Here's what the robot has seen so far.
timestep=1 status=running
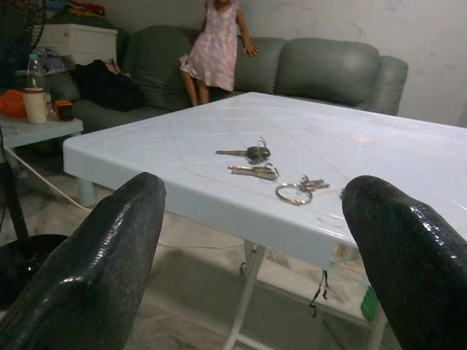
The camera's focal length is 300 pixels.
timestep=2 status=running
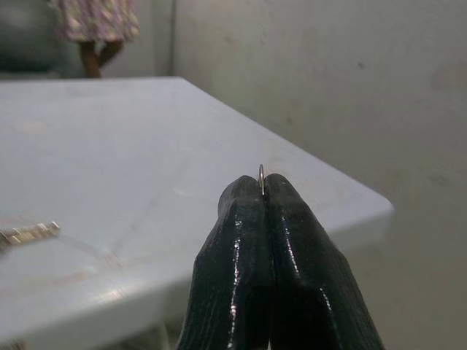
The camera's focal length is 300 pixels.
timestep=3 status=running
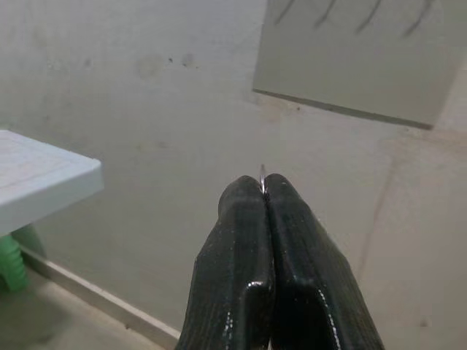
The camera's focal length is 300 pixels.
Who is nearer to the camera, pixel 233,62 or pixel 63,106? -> pixel 233,62
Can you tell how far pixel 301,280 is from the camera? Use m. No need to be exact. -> approximately 0.06 m
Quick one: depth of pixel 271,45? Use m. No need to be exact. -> approximately 0.49 m
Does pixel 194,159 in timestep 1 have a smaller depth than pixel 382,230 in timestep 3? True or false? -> true
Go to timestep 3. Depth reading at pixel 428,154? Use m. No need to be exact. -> approximately 0.44 m
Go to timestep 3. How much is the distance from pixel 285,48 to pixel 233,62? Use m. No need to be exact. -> approximately 0.10 m
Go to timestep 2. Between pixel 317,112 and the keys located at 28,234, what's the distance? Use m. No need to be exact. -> approximately 0.70 m
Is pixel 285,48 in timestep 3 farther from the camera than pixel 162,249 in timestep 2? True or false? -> true
